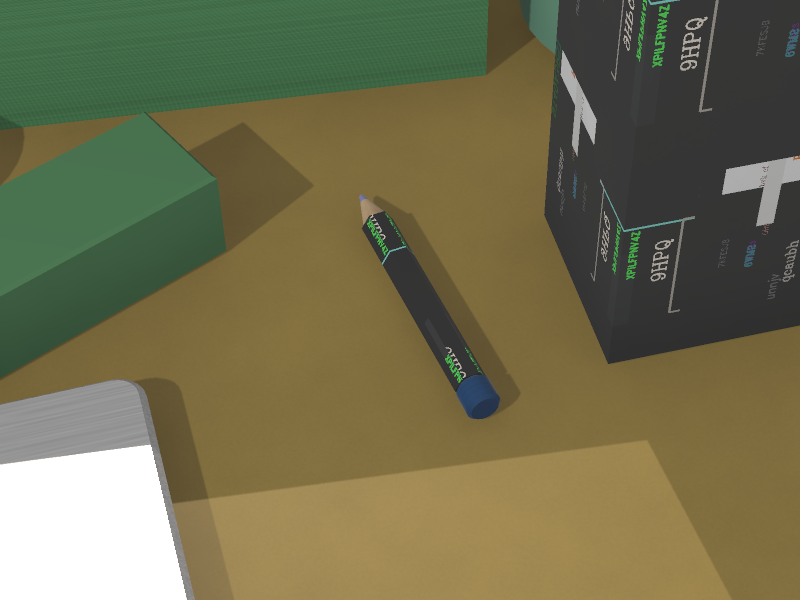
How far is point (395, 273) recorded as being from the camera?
1.675 ft

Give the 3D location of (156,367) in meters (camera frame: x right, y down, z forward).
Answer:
(-0.070, 0.019, 0.497)

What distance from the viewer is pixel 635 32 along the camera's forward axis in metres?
0.414

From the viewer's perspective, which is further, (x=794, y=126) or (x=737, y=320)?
(x=737, y=320)

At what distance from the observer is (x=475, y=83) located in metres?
0.578

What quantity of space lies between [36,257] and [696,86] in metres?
0.187

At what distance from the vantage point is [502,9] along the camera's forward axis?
0.604 m

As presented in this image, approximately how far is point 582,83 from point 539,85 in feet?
0.365

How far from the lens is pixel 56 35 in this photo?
54.1 cm

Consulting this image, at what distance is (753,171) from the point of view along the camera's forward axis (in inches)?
17.72

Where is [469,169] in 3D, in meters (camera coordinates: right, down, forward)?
(0.022, -0.041, 0.551)

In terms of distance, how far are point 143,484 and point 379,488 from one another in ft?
0.207

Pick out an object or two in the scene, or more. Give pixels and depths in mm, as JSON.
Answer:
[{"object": "pencil", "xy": [429, 313], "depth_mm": 497}]

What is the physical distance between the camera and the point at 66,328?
0.500 metres

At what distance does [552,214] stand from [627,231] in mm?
72

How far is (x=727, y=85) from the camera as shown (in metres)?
0.425

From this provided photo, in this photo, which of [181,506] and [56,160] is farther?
[56,160]
